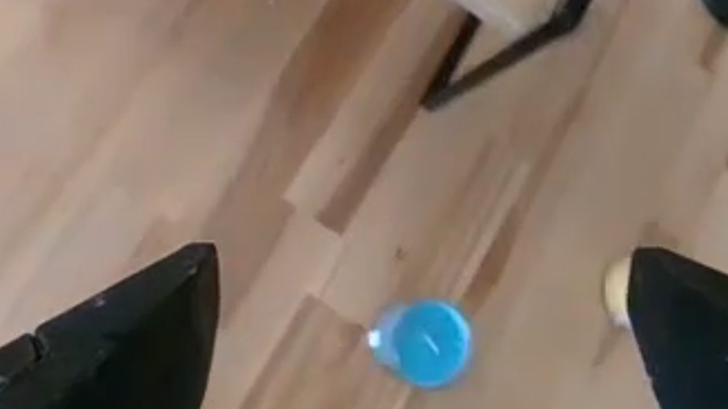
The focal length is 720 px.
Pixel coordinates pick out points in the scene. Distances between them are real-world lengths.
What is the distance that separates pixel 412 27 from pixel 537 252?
0.173 m

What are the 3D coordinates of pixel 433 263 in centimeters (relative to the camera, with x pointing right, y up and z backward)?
(4.4, -3.7, -46.7)

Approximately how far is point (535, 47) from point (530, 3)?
0.073ft

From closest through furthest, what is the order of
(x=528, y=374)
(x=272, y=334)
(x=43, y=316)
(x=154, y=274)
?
(x=154, y=274) < (x=43, y=316) < (x=272, y=334) < (x=528, y=374)

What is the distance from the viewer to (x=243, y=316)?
432 millimetres

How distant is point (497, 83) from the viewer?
1.615 ft

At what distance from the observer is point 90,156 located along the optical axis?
0.416 m

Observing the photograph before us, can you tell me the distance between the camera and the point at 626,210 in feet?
1.675

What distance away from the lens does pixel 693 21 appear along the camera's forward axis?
54.3 centimetres

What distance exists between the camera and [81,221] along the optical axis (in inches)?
16.20

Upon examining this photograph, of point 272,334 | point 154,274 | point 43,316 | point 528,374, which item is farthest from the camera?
point 528,374

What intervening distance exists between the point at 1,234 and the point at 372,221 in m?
0.216

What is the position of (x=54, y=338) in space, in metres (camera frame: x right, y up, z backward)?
(-0.033, -0.014, -0.076)

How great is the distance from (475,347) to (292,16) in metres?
0.243

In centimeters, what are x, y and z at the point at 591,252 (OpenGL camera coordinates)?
(15.6, -3.2, -49.9)

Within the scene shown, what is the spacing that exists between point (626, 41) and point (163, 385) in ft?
1.672

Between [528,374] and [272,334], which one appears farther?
[528,374]

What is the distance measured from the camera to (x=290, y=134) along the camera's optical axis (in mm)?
450

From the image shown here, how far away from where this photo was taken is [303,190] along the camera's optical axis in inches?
17.68

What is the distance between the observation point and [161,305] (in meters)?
0.085

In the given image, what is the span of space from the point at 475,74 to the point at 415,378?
176 millimetres

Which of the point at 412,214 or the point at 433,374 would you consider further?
the point at 412,214

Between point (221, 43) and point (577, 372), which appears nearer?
point (221, 43)
